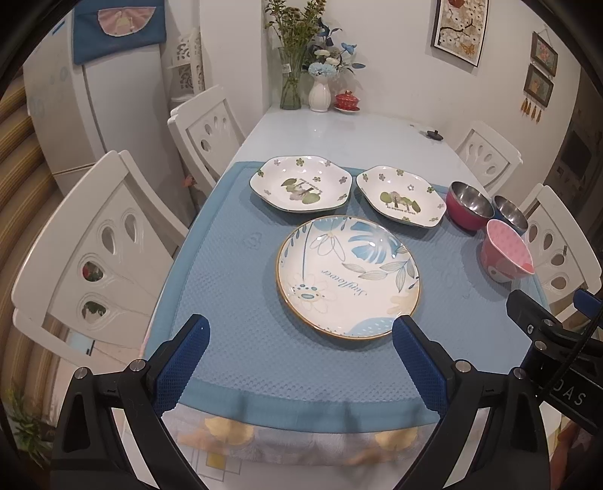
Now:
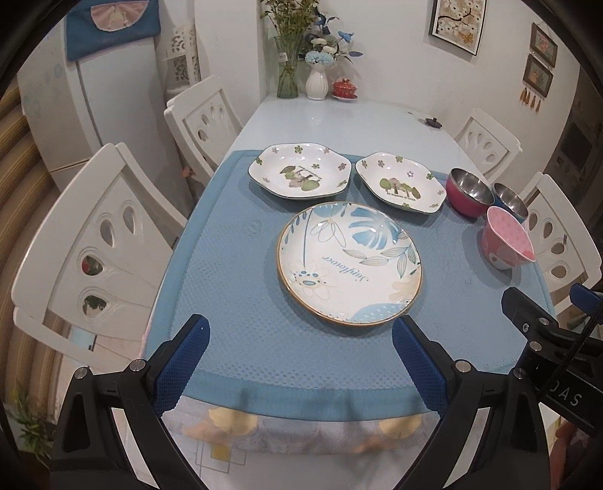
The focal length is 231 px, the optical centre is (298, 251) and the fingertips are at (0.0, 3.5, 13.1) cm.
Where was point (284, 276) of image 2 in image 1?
[283, 289]
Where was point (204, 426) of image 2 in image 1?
[200, 434]
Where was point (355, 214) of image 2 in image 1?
[354, 228]
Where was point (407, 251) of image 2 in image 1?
[406, 266]
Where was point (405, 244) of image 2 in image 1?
[404, 259]
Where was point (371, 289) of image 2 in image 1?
[369, 303]
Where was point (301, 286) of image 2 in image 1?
[299, 299]
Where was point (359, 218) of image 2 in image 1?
[359, 232]
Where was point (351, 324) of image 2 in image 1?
[348, 338]
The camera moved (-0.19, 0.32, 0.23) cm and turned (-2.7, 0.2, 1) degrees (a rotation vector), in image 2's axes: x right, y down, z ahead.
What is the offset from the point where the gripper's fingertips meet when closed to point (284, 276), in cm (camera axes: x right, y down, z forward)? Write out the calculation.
Same point in image 1: (283, 289)
Lens distortion: small
With the camera's turn undone = (283, 289) rotated by (2.7, -0.2, -1) degrees = (283, 278)
Disparity in y = 278 - 276 = 2 px, too small to triangulate
Estimated depth ≈ 26.9 cm
Right of the camera = (x - centre x) * depth / focal length = (284 - 298) * 26.9 / 231 = -1.6 cm
Down from the camera = (y - centre y) * depth / focal length = (276 - 251) * 26.9 / 231 = 2.9 cm
From the fingertips = (right, down, depth) - fingertips = (-1.6, 2.9, 26.9) - (0.0, 3.5, 13.1) = (-1.6, -0.6, 13.8) cm
Between the fingers? no
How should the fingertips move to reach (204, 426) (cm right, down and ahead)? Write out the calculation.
Same point in image 1: (200, 434)
Lens distortion: too large to triangulate
Estimated depth ≈ 18.1 cm
Right of the camera ≈ -10.3 cm
Down from the camera ≈ 19.1 cm
From the fingertips = (right, down, depth) - fingertips = (-10.3, 19.1, 18.1) - (0.0, 3.5, 13.1) = (-10.3, 15.6, 5.0) cm
Between the fingers? no
